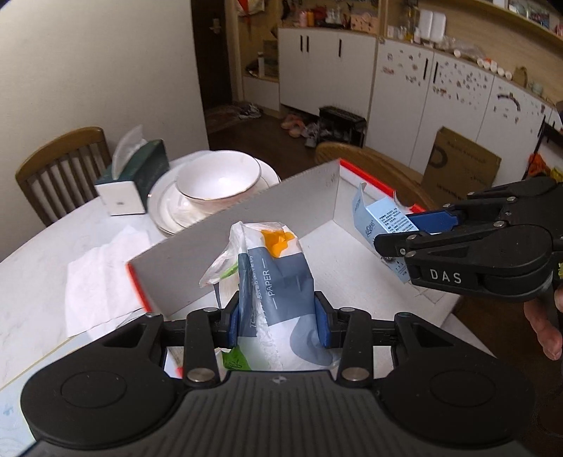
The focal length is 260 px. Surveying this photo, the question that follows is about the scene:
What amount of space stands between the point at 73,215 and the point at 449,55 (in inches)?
74.28

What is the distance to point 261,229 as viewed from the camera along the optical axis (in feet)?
0.52

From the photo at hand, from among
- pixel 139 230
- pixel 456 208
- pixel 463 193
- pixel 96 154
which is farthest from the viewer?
pixel 463 193

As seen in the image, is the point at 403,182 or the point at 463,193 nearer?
the point at 403,182

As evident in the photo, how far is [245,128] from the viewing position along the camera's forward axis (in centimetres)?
239.5

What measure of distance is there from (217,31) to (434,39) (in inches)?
85.20

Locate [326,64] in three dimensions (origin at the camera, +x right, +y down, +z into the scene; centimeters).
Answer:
(37.5, -134.3, 174.3)

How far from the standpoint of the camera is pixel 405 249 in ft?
0.53

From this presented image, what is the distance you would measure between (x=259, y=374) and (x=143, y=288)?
19.4 centimetres

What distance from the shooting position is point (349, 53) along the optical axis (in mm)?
1550

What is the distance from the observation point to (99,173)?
2.922ft

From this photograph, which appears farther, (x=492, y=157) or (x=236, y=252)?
(x=492, y=157)

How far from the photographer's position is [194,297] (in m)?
0.29

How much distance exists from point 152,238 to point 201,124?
1.01 metres

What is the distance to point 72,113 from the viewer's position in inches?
28.27

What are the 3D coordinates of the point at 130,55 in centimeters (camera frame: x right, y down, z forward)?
(-59.9, -72.3, 75.0)

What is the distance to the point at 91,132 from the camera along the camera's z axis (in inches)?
29.49

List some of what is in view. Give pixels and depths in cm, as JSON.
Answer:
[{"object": "carton", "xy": [380, 218], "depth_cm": 20.6}, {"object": "red-edged white cardboard box", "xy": [234, 210], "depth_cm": 26.4}, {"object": "tissue paper pack", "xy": [278, 281], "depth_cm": 13.7}, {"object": "dark green tissue box", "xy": [134, 176], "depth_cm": 37.4}, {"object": "white napkin", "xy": [102, 274], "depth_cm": 32.2}]
